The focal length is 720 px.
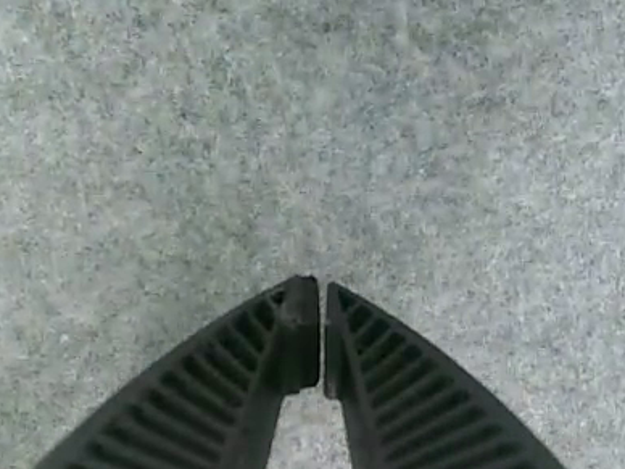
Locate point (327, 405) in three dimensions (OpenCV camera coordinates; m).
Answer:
(0.006, 0.064, 0.277)

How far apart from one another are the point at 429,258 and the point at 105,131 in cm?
12.2

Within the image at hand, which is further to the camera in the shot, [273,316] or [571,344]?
[571,344]

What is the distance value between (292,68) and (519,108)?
8.2cm

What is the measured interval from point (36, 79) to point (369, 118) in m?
0.112

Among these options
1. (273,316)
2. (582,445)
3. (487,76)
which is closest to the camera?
(273,316)

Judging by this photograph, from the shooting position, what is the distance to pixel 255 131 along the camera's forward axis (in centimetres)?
25.2

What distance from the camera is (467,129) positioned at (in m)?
0.255

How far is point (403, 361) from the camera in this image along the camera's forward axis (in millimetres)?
111

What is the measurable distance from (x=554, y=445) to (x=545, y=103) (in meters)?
0.134

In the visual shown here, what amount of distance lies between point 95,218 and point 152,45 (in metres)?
0.062

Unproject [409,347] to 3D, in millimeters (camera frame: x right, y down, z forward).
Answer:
(15, 17, 112)

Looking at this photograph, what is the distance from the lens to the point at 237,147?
9.95 inches

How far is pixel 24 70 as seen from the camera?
0.802ft

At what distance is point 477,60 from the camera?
0.816 feet

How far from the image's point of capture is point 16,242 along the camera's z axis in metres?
0.258

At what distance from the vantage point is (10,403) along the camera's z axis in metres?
0.271

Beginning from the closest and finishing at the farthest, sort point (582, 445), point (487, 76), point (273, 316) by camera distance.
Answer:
point (273, 316) → point (487, 76) → point (582, 445)

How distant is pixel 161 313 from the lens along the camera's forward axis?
26.5 centimetres

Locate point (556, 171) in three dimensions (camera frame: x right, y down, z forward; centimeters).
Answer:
(9.0, -2.3, 26.0)

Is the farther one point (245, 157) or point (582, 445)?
point (582, 445)

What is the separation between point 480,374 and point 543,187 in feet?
0.245
